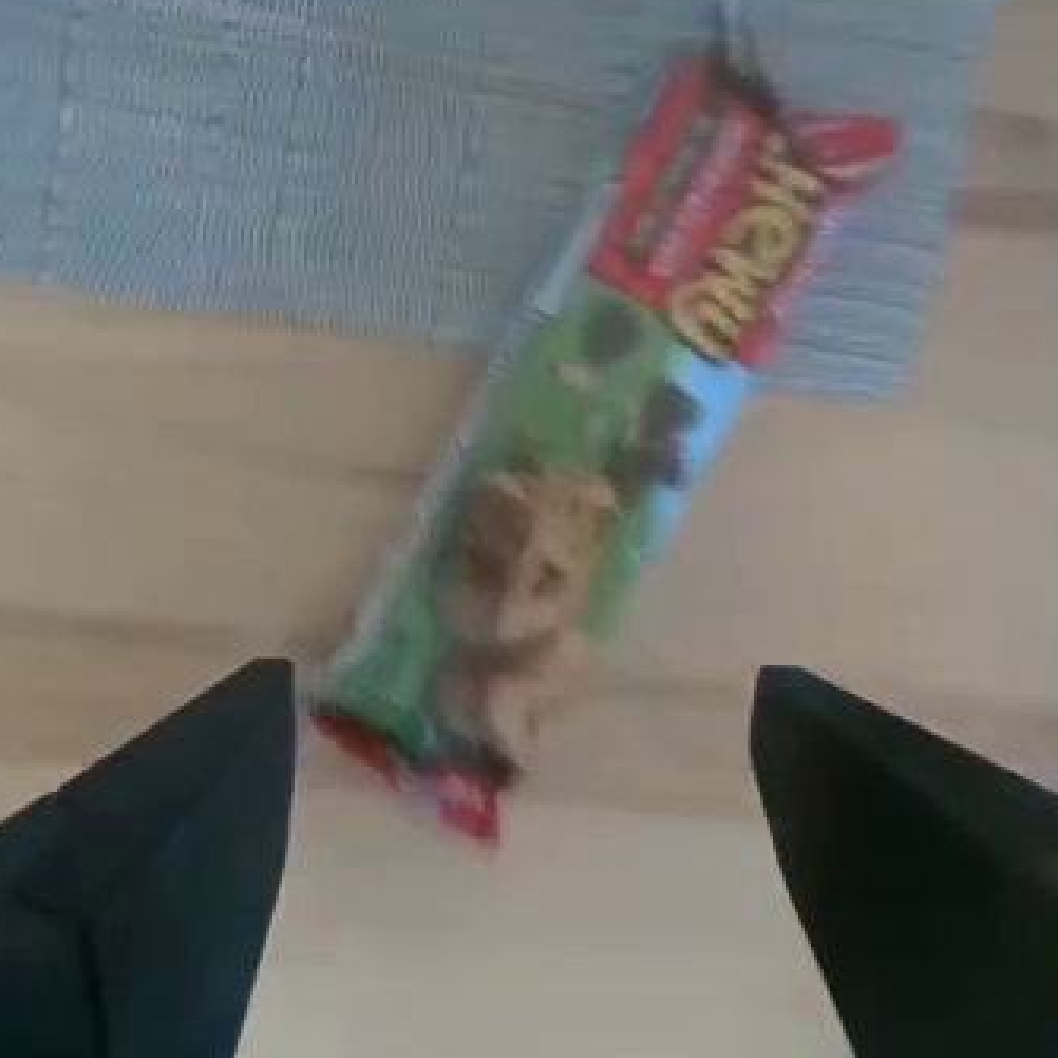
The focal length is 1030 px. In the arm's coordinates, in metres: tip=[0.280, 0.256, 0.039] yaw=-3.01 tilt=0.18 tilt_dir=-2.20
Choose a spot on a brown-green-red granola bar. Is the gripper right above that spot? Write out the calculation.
Brown-green-red granola bar: pixel (568, 543)
Where the gripper would land: (478, 595)
Error right in the picture ~ 0.013 m
Error up in the picture ~ 0.007 m
Picture right, in the arm's axes = (cos(yaw), sin(yaw)) = (cos(-3.01), sin(-3.01)) = (-0.991, -0.131)
Picture up, in the arm's axes = (-sin(yaw), cos(yaw)) = (0.131, -0.991)
Move = error right * picture right + error up * picture up = 0.013 * (-0.991, -0.131) + 0.007 * (0.131, -0.991) = (-0.012, -0.009) m
Goal = tip + move = (0.280, 0.256) + (-0.012, -0.009) = (0.268, 0.247) m
Length of the move = sqrt((-0.012)**2 + (-0.009)**2) = 0.015 m
Lined up (within 0.02 m)? 0.015 < 0.02, so yes
